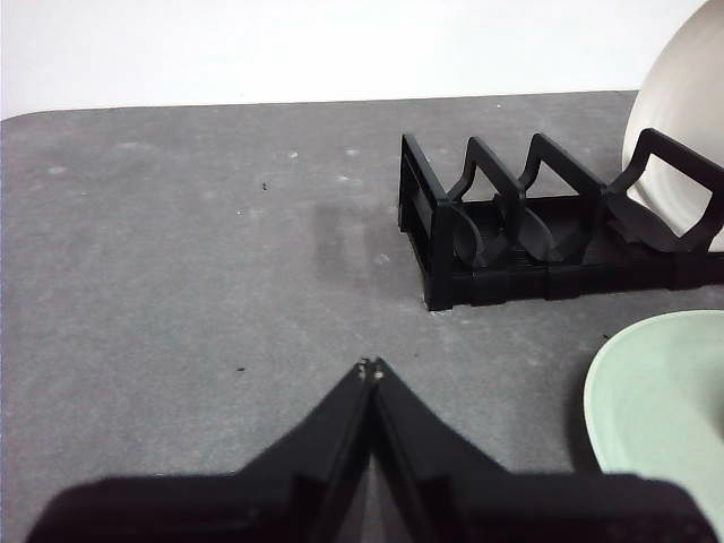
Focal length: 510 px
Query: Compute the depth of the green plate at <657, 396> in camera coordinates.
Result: 26.7 cm
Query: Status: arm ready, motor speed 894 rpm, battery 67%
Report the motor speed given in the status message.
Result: 894 rpm
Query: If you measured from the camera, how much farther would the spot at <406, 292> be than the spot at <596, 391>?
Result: 10.2 cm
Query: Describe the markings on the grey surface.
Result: The grey surface is mottled, with a few small dark specks and some faint pale spots.
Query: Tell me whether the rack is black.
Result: Yes, it is black.
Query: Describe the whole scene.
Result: A grey tabletop stands against a white background, with a black rack on the right holding a whitish plate. A pale green dish sits in front of the rack at the right edge. The dark fingers of a gripper reach in from the bottom.
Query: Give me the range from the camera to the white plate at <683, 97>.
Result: 41.1 cm
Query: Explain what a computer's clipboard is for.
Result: It temporarily holds copied or cut content so that it can be pasted elsewhere.
